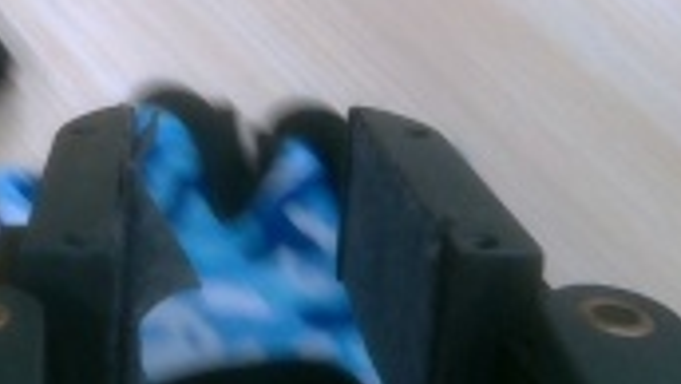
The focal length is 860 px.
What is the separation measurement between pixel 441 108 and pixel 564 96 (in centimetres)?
2.7

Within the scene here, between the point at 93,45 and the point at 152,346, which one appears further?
the point at 93,45

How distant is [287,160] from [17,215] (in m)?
0.051

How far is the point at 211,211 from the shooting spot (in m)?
0.159

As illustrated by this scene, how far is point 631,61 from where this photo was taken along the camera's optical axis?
198 mm

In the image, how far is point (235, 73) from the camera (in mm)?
177

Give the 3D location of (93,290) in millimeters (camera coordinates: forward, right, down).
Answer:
(72, -21, 9)

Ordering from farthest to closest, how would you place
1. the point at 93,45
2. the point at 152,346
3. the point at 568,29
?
the point at 568,29 → the point at 93,45 → the point at 152,346

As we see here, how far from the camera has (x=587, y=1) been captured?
202 millimetres

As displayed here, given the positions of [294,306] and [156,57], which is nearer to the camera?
[294,306]

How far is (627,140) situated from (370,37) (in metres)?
0.056

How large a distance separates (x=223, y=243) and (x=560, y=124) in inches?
3.01

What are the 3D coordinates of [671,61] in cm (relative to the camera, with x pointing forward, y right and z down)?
(20.0, 6.9, -2.9)

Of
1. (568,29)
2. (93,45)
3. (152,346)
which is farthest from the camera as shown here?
(568,29)

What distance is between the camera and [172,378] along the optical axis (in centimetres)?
14.2

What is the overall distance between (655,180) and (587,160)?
0.013 m

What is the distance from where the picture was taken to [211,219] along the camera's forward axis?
158 millimetres

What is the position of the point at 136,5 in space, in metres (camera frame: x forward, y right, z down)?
(0.179, -0.044, -0.040)

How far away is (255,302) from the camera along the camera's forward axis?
151 millimetres

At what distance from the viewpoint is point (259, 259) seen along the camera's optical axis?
0.155 m

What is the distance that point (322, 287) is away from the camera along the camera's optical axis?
0.509 feet
